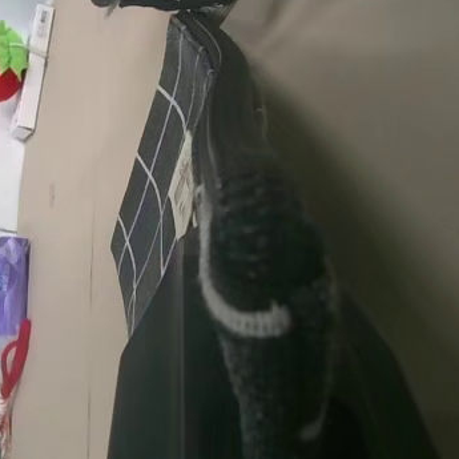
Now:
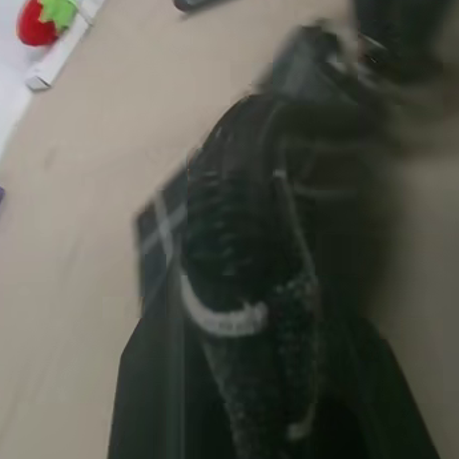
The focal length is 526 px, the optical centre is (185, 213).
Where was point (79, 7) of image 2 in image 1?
[28, 47]
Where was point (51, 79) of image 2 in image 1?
[32, 123]
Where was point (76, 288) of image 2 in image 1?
[102, 300]
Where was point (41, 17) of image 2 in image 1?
[0, 71]
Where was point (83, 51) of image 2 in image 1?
[47, 84]
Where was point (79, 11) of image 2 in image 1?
[30, 50]
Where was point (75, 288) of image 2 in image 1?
[101, 300]
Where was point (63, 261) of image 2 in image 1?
[86, 281]
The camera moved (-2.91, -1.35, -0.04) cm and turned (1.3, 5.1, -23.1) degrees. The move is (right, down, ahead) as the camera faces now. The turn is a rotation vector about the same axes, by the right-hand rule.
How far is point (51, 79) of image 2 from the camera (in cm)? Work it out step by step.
Same point in image 1: (32, 123)
Lens distortion: small
Corrected for the turn = (32, 123) rotated by (-1.3, -5.1, 23.1) degrees = (29, 69)
Shift in x = 29 - 51 = -22 px
Pixels from centre = 29 - 185 = -156 px
Depth = (focal length * move right - pixels from centre * move ahead) / shift = (526 * (-2.91) - (-156) * (-0.04)) / (-22) = (-1530.66 - 6.24) / (-22) = -1536.9 / (-22) = 69.9 cm
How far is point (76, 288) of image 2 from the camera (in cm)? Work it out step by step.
Same point in image 1: (102, 300)
Lens distortion: small
Corrected for the turn = (102, 300) rotated by (-1.3, -5.1, 23.1) degrees = (23, 264)
Shift in x = 23 - 76 = -53 px
Pixels from centre = 23 - 185 = -162 px
Depth = (focal length * move right - pixels from centre * move ahead) / shift = (526 * (-2.91) - (-162) * (-0.04)) / (-53) = (-1530.66 - 6.48) / (-53) = -1537.14 / (-53) = 29.0 cm
